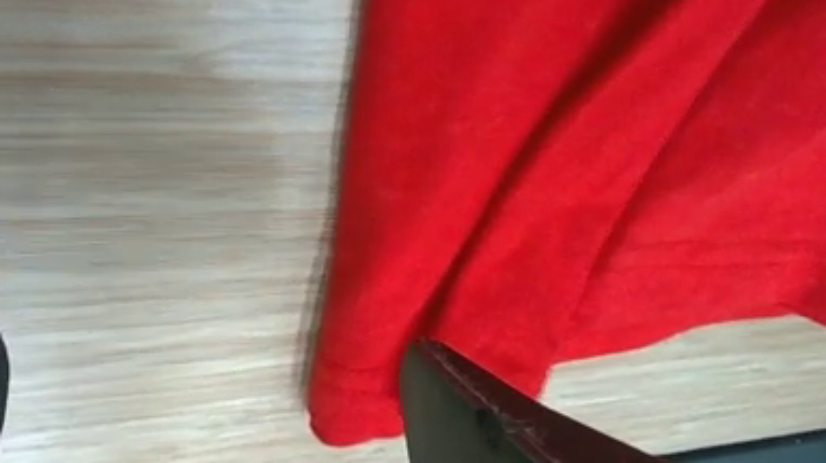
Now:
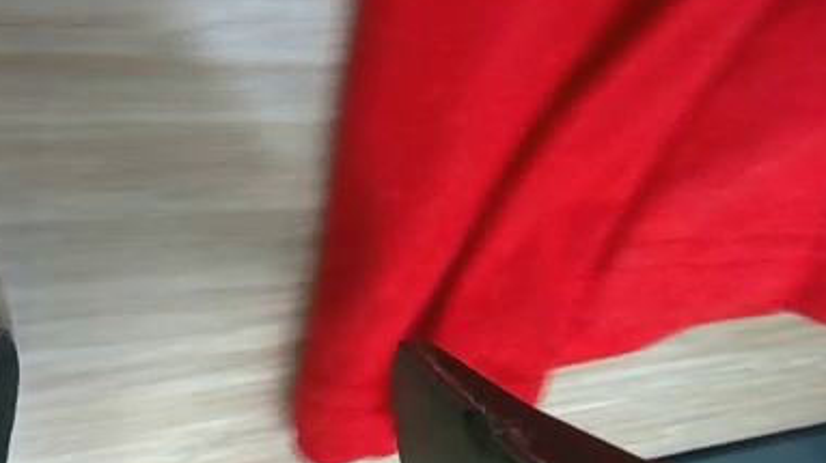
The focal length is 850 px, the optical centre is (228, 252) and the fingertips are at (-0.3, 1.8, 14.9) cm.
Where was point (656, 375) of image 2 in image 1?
[666, 372]
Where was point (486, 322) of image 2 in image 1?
[488, 315]
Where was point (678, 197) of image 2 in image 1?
[672, 201]
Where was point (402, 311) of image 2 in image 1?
[408, 303]
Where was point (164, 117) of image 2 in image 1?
[187, 127]
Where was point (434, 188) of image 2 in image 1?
[437, 190]
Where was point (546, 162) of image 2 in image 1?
[543, 168]
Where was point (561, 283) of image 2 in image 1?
[561, 280]
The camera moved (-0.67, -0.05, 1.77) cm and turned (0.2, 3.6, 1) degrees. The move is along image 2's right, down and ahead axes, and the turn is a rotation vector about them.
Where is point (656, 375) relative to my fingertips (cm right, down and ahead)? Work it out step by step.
Match in image 1: (666, 372)
Lens distortion: small
Without the rotation = (666, 372) rotated by (-0.2, -3.6, -1) degrees = (603, 364)
Shift in x = 603 - 656 = -53 px
Pixels from centre = 603 - 228 = 375 px
Depth = (focal length * move right - pixels from centre * move ahead) / shift = (850 * (-0.67) - 375 * 1.77) / (-53) = (-569.5 - 663.75) / (-53) = -1233.25 / (-53) = 23.3 cm
Right of the camera = (x - centre x) * depth / focal length = (656 - 228) * 23.3 / 850 = 11.7 cm
Down from the camera = (y - centre y) * depth / focal length = (375 - 252) * 23.3 / 850 = 3.4 cm
Offset = (right, down, depth) - fingertips = (11.7, 3.4, 23.3) - (-0.3, 1.8, 14.9) = (12.0, 1.6, 8.4) cm
Between the fingers? no
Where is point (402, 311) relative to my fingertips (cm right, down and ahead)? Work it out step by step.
Match in image 1: (408, 303)
Lens distortion: small
Without the rotation = (408, 303) rotated by (-0.2, -3.6, -1) degrees = (354, 303)
Shift in x = 354 - 402 = -48 px
Pixels from centre = 354 - 228 = 126 px
Depth = (focal length * move right - pixels from centre * move ahead) / shift = (850 * (-0.67) - 126 * 1.77) / (-48) = (-569.5 - 223.02) / (-48) = -792.52 / (-48) = 16.5 cm
Right of the camera = (x - centre x) * depth / focal length = (402 - 228) * 16.5 / 850 = 3.4 cm
Down from the camera = (y - centre y) * depth / focal length = (311 - 252) * 16.5 / 850 = 1.1 cm
Offset = (right, down, depth) - fingertips = (3.4, 1.1, 16.5) - (-0.3, 1.8, 14.9) = (3.7, -0.7, 1.6) cm
Between the fingers? maybe
